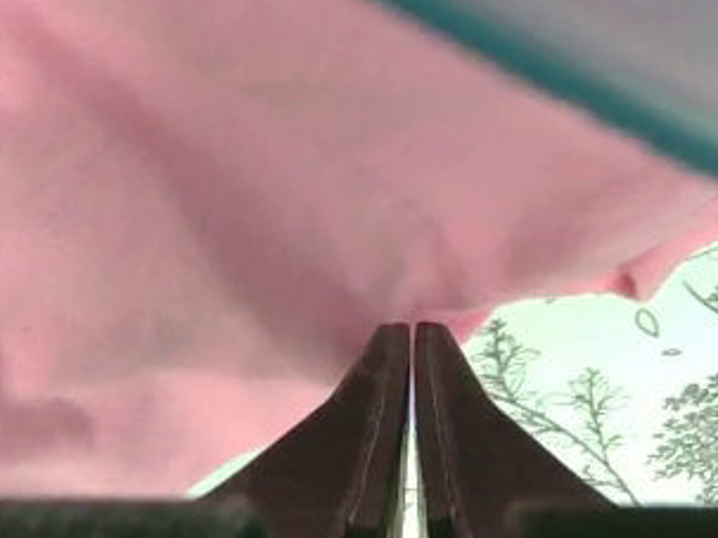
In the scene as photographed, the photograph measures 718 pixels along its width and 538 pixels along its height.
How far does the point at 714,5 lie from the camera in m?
0.14

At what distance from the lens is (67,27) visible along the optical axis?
122mm

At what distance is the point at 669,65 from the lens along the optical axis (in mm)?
146

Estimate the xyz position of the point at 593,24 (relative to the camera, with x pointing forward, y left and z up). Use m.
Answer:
(0.141, -0.037, 0.038)

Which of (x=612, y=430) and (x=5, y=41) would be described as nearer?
(x=5, y=41)

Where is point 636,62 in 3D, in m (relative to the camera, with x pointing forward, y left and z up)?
(0.146, -0.045, 0.033)

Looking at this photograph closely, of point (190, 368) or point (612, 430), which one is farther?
point (612, 430)

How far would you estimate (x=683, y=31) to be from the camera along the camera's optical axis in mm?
141

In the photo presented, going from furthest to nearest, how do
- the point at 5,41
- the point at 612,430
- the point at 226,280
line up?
1. the point at 612,430
2. the point at 226,280
3. the point at 5,41

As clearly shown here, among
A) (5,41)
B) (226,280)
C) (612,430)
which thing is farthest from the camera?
(612,430)

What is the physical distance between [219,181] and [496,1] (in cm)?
5.0

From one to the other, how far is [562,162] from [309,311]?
0.162 feet

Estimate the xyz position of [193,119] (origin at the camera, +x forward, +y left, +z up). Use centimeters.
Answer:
(13.4, 2.4, 2.1)

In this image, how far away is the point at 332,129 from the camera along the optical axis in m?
0.14

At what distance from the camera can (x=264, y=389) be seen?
0.526ft

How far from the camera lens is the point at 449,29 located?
141 millimetres

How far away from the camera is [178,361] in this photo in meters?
0.15

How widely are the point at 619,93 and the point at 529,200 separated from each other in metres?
0.02

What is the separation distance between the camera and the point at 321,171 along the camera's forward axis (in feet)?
0.48

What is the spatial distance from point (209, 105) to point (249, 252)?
2.5 centimetres

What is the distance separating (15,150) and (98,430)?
0.05m
